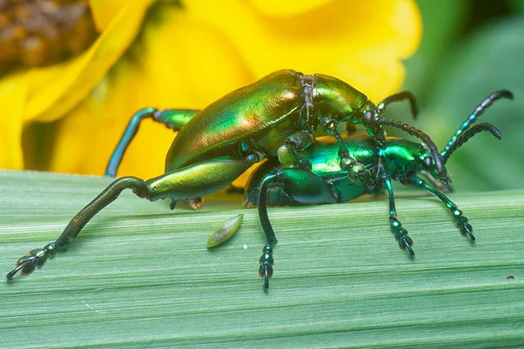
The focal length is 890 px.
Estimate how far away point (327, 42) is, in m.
0.08
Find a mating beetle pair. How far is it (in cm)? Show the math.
Pixel: (283, 153)
Endpoints: (17, 262), (496, 129)
Apparent size = √((496 - 17)² + (262 - 129)²) = 497 px
Physical size ≈ 4.1 cm
Depth = focal length × physical size / apparent size = 890 × 4.1 / 497 = 7.3 cm
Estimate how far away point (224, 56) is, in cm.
8.1
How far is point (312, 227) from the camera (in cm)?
6.5
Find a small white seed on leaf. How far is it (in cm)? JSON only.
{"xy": [224, 231], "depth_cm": 6.4}
